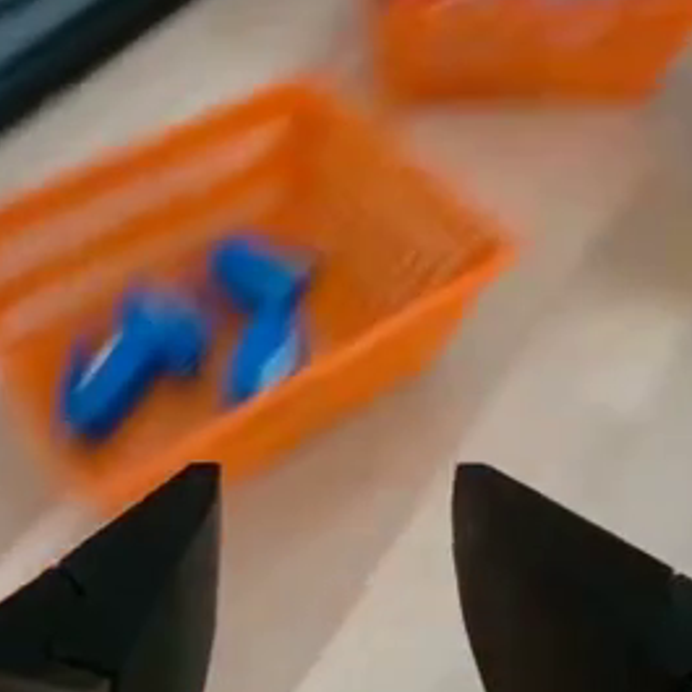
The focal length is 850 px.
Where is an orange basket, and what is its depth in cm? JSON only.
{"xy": [285, 171], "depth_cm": 32.6}
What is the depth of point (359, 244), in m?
0.32
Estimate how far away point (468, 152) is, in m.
0.37
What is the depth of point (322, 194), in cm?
32.3
